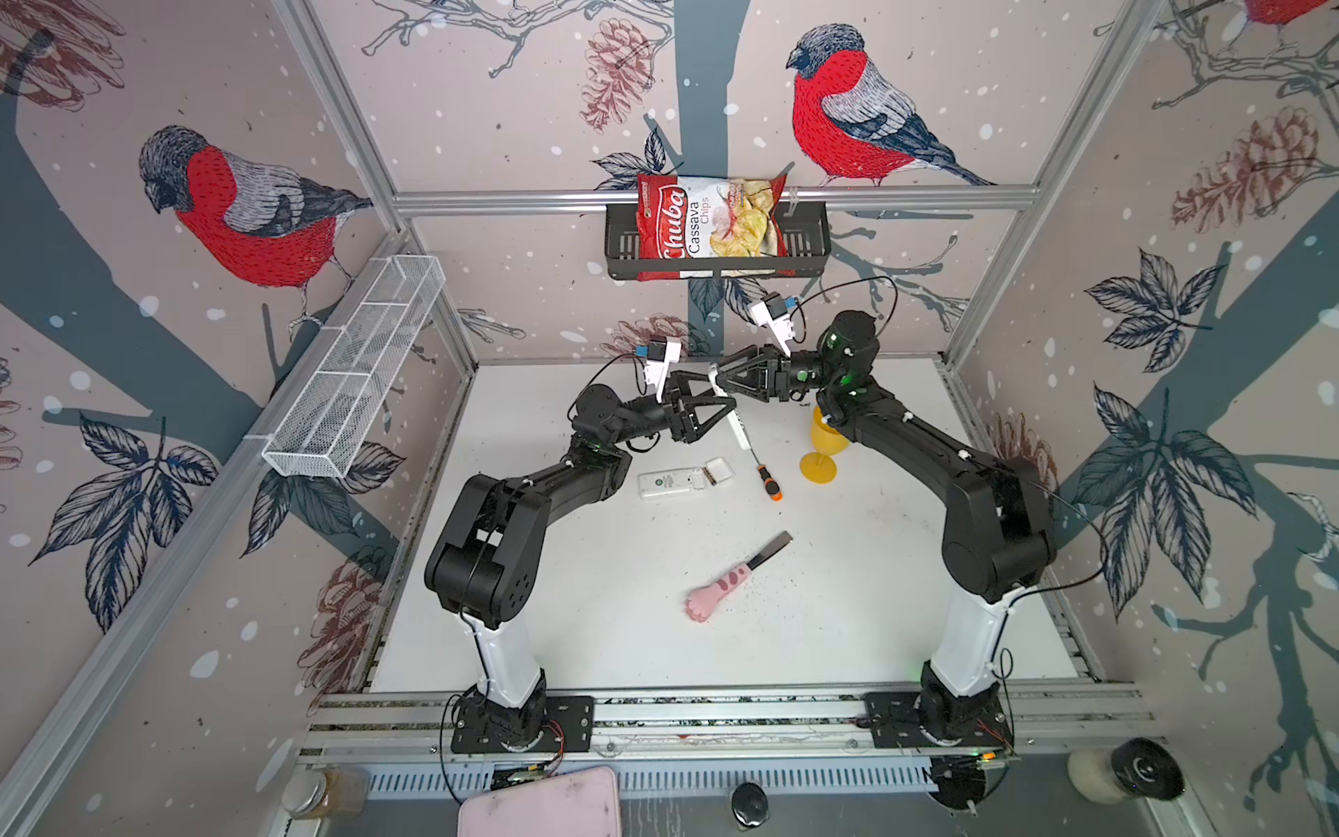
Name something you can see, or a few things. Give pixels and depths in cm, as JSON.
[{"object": "red cassava chips bag", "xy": [689, 228], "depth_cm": 88.8}]
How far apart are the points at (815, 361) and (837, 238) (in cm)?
44.0
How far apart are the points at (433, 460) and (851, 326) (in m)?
0.920
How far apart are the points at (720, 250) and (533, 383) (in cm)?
56.9
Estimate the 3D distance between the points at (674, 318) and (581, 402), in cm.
57.2
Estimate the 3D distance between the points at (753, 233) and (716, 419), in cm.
36.7
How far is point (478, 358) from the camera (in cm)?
127.5
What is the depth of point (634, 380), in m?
0.787
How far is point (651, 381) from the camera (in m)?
0.742
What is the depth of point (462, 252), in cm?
105.8
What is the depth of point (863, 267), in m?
1.098
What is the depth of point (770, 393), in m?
0.709
